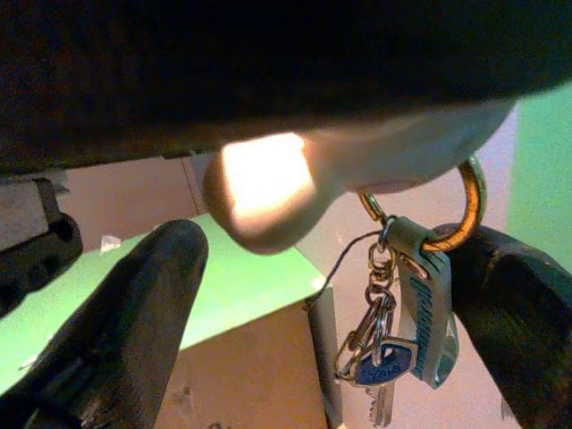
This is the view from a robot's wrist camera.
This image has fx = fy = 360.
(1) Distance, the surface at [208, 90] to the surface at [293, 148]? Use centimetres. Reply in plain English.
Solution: Close to 2.5 cm.
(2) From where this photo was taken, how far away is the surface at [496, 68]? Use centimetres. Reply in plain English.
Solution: About 2.9 cm.
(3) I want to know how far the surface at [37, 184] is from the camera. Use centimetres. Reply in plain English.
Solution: I'd estimate 7.4 cm.
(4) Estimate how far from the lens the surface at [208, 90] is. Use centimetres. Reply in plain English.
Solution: 2.7 cm from the camera.
